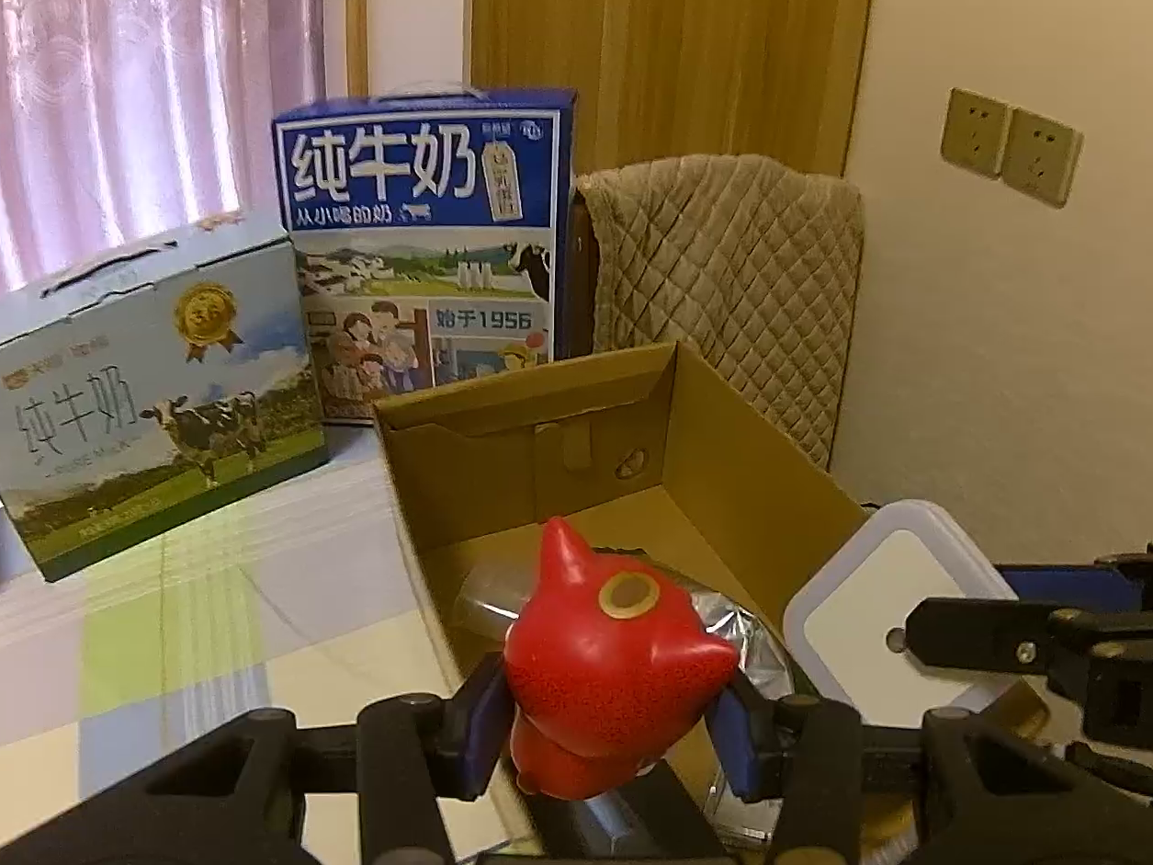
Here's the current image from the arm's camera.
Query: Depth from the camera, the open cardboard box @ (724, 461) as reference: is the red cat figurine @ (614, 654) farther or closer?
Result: closer
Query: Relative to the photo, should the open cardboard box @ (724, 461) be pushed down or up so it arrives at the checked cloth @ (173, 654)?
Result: down
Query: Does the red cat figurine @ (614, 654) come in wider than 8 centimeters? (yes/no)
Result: No.
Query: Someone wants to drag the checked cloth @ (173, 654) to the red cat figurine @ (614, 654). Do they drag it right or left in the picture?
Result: right
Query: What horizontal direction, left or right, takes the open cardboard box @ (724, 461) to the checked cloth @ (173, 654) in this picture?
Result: left
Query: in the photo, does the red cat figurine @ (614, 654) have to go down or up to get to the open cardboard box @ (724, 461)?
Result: up
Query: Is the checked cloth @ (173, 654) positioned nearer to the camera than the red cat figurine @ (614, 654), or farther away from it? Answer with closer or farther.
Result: farther
